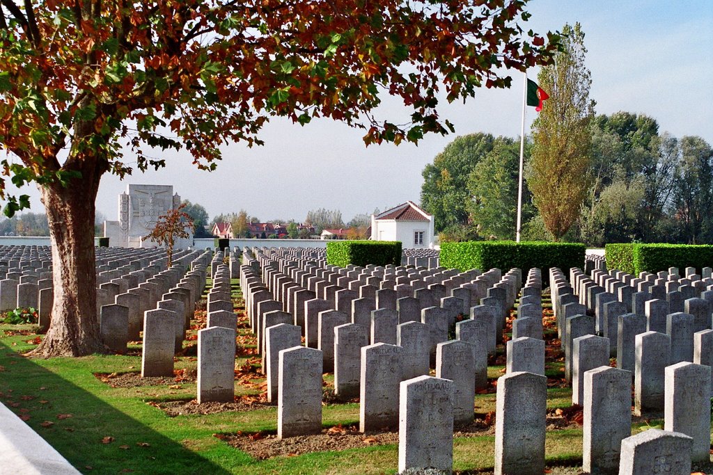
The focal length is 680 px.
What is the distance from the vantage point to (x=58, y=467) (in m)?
3.43

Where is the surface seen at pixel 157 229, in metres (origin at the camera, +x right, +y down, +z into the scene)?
(-7.65, -0.29, 26.11)

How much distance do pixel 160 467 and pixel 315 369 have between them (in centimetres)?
164

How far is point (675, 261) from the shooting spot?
82.9 ft

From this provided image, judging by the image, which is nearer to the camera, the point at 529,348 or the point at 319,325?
the point at 529,348

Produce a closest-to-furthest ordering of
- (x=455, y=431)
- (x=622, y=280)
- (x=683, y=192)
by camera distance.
1. (x=455, y=431)
2. (x=622, y=280)
3. (x=683, y=192)

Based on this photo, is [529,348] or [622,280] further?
[622,280]

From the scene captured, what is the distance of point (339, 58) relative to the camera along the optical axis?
8.21 m

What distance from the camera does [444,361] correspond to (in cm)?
659

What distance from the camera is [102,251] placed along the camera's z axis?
34406 mm

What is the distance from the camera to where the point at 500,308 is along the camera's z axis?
11781 millimetres

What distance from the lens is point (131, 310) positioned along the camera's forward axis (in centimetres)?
1173

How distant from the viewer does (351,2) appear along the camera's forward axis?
830cm

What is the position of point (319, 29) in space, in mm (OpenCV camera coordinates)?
(-451, -2521, 8219)

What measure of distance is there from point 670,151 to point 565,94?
867 inches

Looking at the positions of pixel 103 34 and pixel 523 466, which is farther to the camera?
pixel 103 34

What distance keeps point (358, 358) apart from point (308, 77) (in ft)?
10.5

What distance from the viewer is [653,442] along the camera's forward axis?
4.07 metres

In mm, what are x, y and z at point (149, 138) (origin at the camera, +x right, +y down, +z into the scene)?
(-3138, -1508, 10281)

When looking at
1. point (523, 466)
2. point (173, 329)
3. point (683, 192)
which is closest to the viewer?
point (523, 466)

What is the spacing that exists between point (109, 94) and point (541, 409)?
573 cm

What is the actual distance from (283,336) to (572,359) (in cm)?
366

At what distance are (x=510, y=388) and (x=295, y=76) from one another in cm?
398
